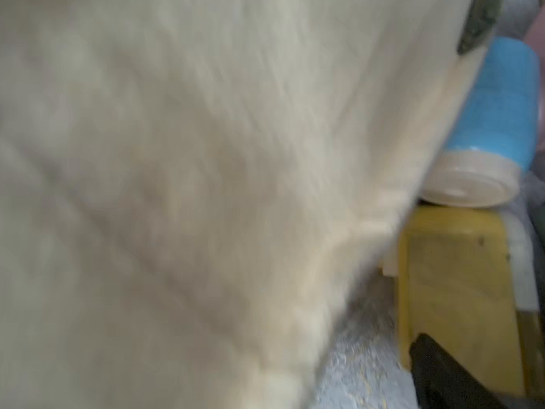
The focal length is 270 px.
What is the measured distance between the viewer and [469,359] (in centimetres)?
11.1

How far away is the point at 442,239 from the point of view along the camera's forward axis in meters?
0.13

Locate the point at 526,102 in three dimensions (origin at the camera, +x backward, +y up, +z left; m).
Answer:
(-0.104, 0.041, -0.111)

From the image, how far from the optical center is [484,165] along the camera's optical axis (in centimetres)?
10.5

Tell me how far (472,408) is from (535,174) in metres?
0.17

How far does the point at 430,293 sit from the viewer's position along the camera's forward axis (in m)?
0.12

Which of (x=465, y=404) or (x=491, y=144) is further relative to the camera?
(x=491, y=144)

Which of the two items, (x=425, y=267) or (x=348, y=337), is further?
(x=348, y=337)

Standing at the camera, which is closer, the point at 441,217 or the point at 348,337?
the point at 441,217

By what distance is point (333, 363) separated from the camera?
172 millimetres

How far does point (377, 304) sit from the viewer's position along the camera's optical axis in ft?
0.56

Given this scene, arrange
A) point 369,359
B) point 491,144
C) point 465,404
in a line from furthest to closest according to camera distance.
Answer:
point 369,359, point 491,144, point 465,404

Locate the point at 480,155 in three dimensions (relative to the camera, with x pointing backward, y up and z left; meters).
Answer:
(-0.104, 0.019, -0.089)

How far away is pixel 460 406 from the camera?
6.4cm

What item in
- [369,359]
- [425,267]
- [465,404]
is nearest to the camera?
[465,404]

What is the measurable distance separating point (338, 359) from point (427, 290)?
0.264ft

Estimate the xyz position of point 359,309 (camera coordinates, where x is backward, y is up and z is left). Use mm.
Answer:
(-176, -66, -60)

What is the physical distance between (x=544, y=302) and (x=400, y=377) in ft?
0.31

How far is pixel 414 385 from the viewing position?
0.09 metres

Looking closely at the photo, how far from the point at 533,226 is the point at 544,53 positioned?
0.09 meters

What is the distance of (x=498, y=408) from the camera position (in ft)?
0.18

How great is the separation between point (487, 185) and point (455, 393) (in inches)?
3.37
